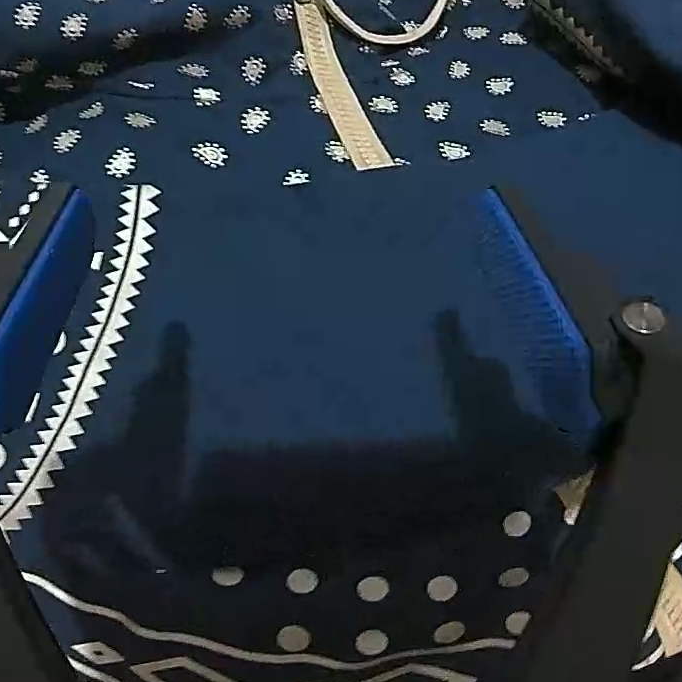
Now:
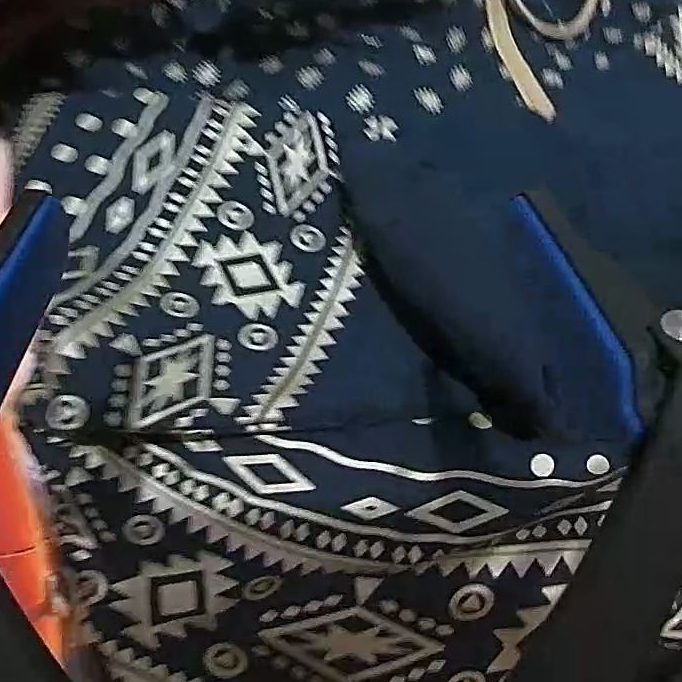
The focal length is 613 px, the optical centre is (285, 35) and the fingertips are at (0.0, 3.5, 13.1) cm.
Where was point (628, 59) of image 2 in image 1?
[493, 60]
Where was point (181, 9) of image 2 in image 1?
out of view
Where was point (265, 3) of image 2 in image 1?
[4, 61]
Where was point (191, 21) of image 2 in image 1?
out of view
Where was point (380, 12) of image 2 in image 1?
[157, 47]
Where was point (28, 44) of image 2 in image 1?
out of view
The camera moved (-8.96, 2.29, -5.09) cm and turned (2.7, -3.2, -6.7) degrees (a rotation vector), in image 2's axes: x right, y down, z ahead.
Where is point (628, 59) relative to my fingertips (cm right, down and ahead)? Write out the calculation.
Match in image 1: (493, 60)
Lens distortion: too large to triangulate
Depth by eye: about 31.0 cm
Right of the camera: about 19.5 cm
Down from the camera: about 1.3 cm
Offset = (right, down, depth) - fingertips = (19.5, 1.3, 31.0) - (0.0, 3.5, 13.1) = (19.5, -2.2, 17.9) cm
Between the fingers? no
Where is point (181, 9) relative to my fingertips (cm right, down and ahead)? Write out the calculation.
Match in image 1: out of view, so can't triangulate
Depth by eye: about 28.8 cm
Right of the camera = (x - centre x) * depth / focal length = (181 - 285) * 28.8 / 613 = -4.9 cm
Down from the camera = (y - centre y) * depth / focal length = (9 - 35) * 28.8 / 613 = -1.2 cm
Offset = (right, down, depth) - fingertips = (-4.9, -1.2, 28.8) - (0.0, 3.5, 13.1) = (-4.9, -4.7, 15.7) cm
Between the fingers? no
